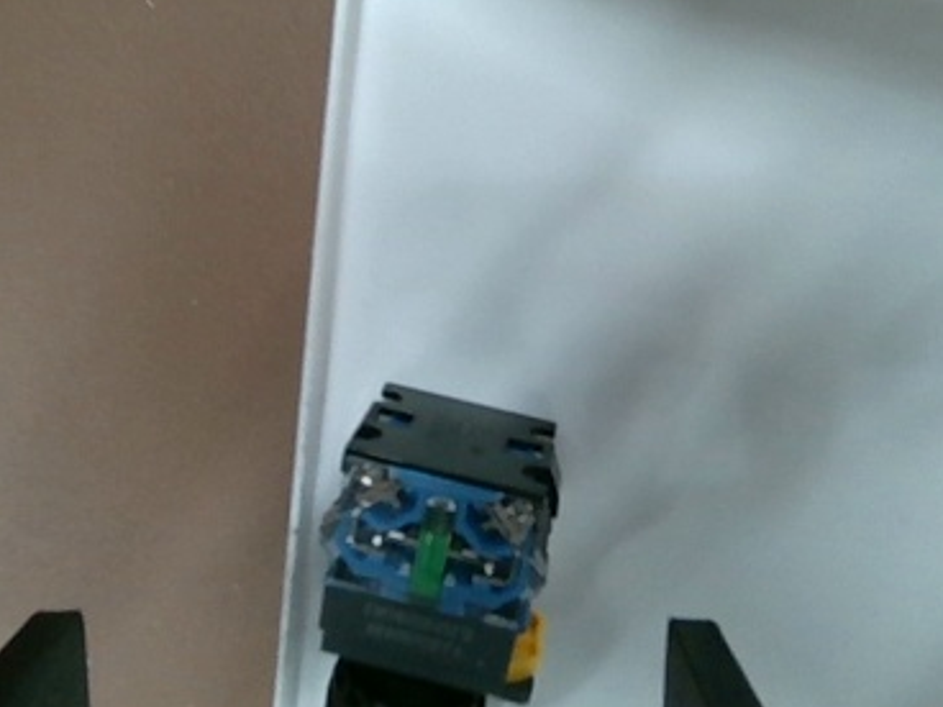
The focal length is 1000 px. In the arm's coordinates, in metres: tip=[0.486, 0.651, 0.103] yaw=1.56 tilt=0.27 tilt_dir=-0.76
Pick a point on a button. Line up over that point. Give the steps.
Button: at (439, 600)
Going straight down, the gripper lands at: (408, 580)
Offset right in the picture ~ 0.006 m
Offset up in the picture ~ -0.004 m
Picture right, in the arm's axes = (cos(yaw), sin(yaw)) = (cos(1.56), sin(1.56)) = (0.011, 1.000)
Picture up, in the arm's axes = (-sin(yaw), cos(yaw)) = (-1.000, 0.011)
Move = offset right * picture right + offset up * picture up = 0.006 * (0.011, 1.000) + (-0.004) * (-1.000, 0.011) = (0.004, 0.006) m
Goal = tip + move = (0.486, 0.651) + (0.004, 0.006) = (0.490, 0.657) m
Distance to move = sqrt(0.004**2 + 0.006**2) = 0.007 m
Already lined up (within 0.02 m)? 0.007 < 0.02, so yes
